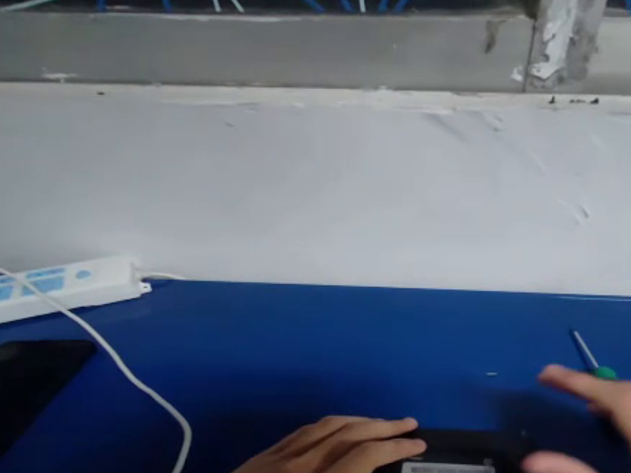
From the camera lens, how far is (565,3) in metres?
0.361

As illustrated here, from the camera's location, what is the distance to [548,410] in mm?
265

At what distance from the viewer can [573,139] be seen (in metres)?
0.351

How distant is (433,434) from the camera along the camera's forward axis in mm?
263

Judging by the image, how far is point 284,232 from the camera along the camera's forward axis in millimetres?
486

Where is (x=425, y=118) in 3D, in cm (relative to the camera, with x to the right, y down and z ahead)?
(8.9, -12.3, 37.7)

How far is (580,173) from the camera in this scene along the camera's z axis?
1.196ft

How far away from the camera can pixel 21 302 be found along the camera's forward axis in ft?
1.599

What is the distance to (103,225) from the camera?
0.549 metres

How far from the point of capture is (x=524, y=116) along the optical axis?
0.350 meters
